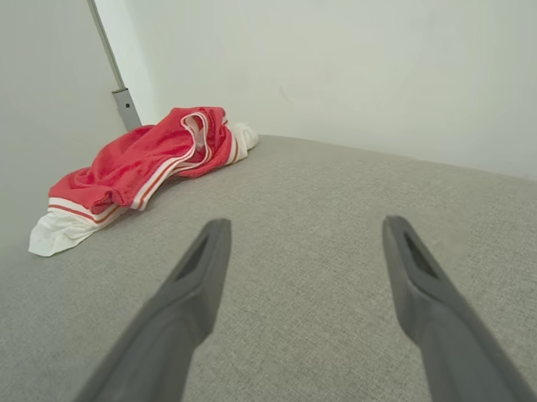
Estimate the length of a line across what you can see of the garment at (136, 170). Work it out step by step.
True size ≈ 25.3 cm
Edges: (37, 223), (229, 122)
Apparent size = sqrt((229 - 37)^2 + (223 - 122)^2) = 217 px
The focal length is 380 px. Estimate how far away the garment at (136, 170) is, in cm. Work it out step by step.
Depth = focal length * true size / apparent size = 380 * 25.3 / 217 = 44.3 cm
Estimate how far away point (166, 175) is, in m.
0.453
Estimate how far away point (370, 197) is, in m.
0.358
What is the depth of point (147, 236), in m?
0.367
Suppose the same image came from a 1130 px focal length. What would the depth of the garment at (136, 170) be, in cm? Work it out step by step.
Depth = focal length * true size / apparent size = 1130 * 25.3 / 217 = 131.7 cm
